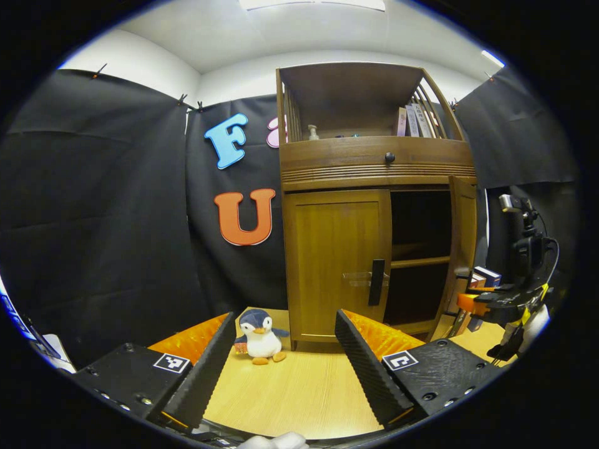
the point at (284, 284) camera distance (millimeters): 952
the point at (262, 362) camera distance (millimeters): 504
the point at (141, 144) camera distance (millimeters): 614
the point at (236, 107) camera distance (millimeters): 895
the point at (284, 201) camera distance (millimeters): 501
